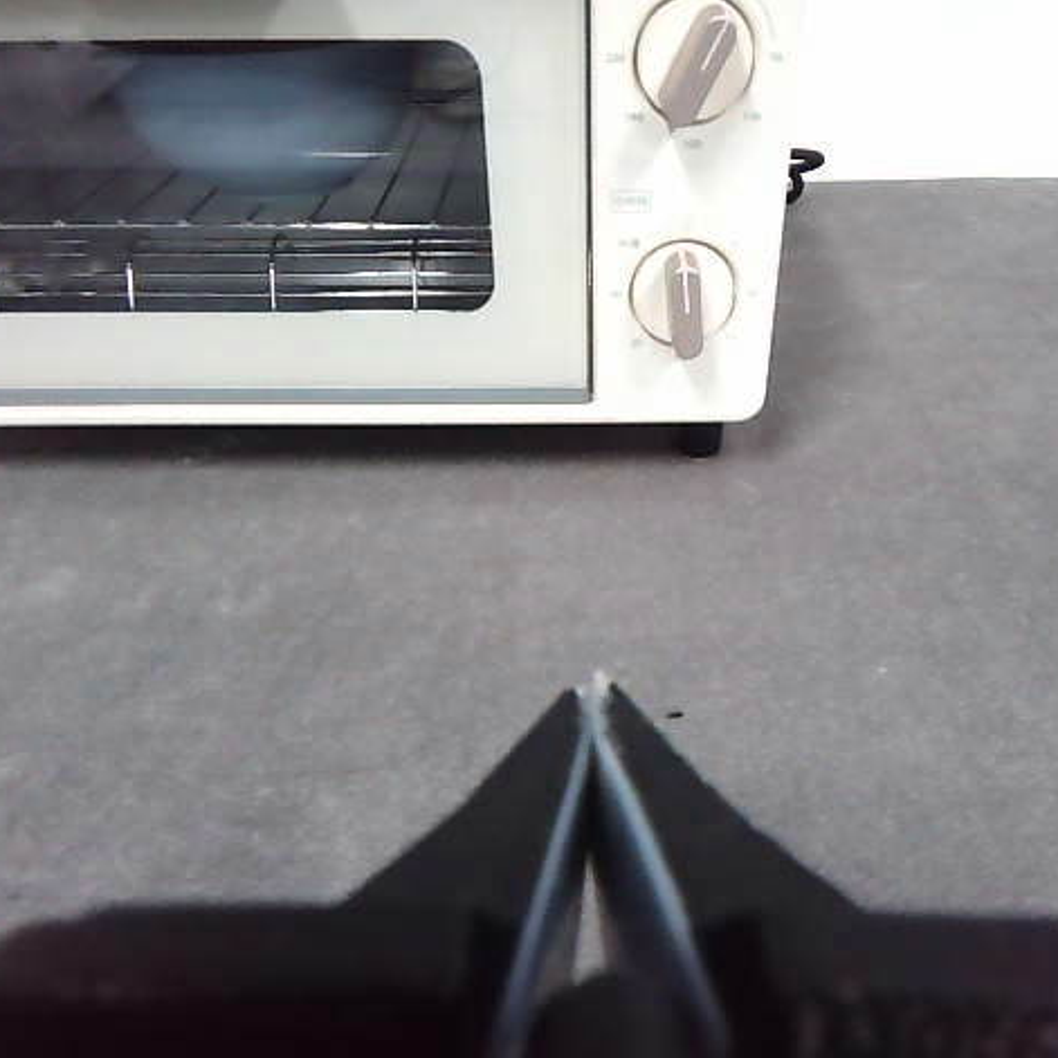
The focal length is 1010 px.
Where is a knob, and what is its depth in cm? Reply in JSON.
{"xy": [695, 46], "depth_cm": 30.2}
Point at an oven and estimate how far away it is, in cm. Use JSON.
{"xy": [194, 270], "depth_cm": 34.8}
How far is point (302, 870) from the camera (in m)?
0.246
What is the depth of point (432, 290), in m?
0.353
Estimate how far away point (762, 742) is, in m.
0.283
